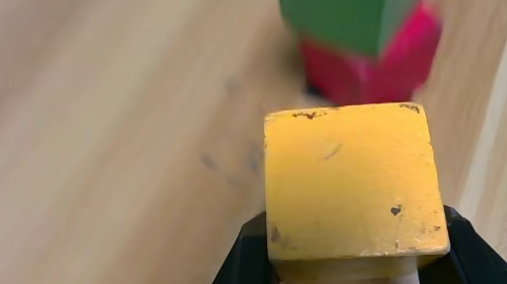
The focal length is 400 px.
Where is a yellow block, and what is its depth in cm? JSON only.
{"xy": [351, 184], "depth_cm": 9.7}
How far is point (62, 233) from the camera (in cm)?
15.8
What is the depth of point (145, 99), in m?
0.181
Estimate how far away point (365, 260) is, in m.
0.095
